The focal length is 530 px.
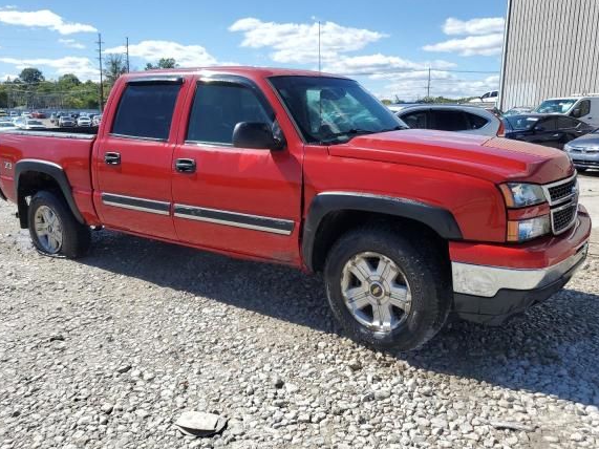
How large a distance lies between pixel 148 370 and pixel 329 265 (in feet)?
4.33

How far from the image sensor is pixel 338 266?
137 inches

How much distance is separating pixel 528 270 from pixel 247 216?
1891 mm

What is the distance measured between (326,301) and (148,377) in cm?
166

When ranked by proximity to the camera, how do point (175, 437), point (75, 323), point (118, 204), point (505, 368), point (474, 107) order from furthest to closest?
1. point (474, 107)
2. point (118, 204)
3. point (75, 323)
4. point (505, 368)
5. point (175, 437)

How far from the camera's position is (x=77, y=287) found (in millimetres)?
4679

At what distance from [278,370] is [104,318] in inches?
61.8

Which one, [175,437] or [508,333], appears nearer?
[175,437]

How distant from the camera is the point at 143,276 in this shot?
4.99m

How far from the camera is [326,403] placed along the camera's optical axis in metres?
2.94

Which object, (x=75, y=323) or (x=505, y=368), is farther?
(x=75, y=323)

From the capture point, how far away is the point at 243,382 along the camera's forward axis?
10.3ft

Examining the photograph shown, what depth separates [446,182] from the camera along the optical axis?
301 cm

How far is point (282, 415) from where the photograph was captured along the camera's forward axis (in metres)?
2.82

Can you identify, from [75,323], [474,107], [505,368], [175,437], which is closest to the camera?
[175,437]

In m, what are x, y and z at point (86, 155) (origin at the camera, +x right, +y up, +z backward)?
(-1.96, 0.63, -4.81)

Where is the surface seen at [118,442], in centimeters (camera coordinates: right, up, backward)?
(-88, -106, -258)

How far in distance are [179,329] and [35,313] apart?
1.24 meters

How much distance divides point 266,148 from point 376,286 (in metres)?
1.17

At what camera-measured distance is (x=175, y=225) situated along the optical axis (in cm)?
429

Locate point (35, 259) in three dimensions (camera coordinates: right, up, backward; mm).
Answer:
(-2773, -368, -5508)

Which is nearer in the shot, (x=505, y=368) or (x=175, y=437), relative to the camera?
(x=175, y=437)

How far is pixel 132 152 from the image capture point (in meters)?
4.43
